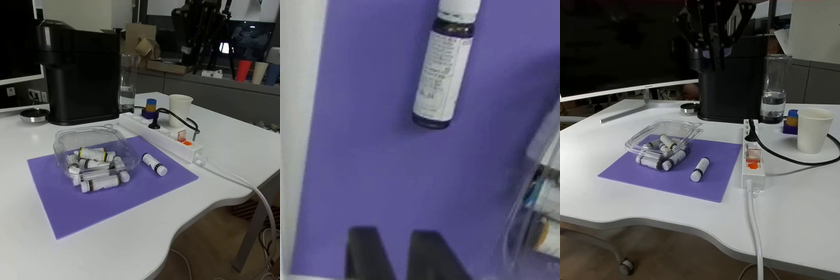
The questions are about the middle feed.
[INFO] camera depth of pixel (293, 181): 43.5 cm
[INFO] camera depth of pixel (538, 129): 43.8 cm
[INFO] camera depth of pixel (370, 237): 16.1 cm
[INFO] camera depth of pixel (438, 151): 43.7 cm
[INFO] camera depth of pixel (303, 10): 38.8 cm
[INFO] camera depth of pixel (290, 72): 40.3 cm
